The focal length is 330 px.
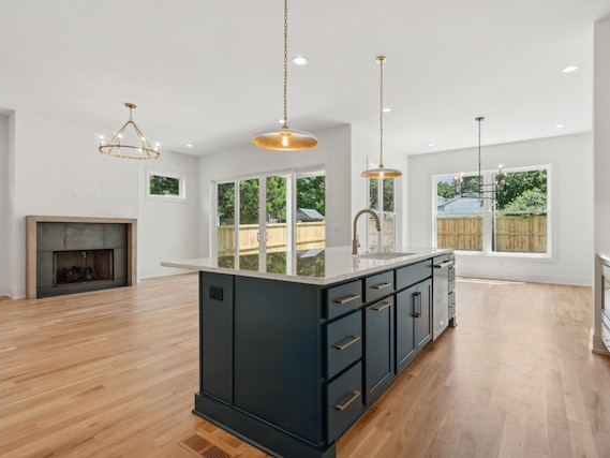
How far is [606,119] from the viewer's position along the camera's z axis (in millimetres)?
2794

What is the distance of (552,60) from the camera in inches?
138

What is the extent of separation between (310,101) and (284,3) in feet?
6.90

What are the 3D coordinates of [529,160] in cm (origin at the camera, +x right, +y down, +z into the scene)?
(451, -138, 654)

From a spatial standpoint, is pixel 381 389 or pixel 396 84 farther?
pixel 396 84

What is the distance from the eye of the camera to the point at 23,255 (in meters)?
5.36

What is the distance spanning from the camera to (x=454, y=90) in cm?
429

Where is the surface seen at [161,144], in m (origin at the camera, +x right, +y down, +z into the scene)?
(-3.03, -1.79, 7.20)

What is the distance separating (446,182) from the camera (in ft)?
25.2

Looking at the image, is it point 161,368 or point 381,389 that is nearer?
point 381,389

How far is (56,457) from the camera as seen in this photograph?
1.65 m

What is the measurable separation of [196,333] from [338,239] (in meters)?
3.06

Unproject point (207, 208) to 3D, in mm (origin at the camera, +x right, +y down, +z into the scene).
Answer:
(-2351, -494, 8198)

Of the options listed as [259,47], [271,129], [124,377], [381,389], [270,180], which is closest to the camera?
[381,389]

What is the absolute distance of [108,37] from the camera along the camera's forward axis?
323 cm

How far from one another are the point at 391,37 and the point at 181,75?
8.03 ft

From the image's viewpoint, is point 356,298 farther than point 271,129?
No

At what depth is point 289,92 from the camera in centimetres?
445

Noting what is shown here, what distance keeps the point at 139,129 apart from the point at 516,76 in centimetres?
593

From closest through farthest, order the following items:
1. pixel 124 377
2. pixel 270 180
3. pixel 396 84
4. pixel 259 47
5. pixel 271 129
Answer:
pixel 124 377 → pixel 259 47 → pixel 396 84 → pixel 271 129 → pixel 270 180

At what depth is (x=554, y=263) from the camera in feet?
20.6

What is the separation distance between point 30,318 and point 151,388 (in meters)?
2.96

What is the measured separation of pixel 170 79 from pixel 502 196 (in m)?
6.54
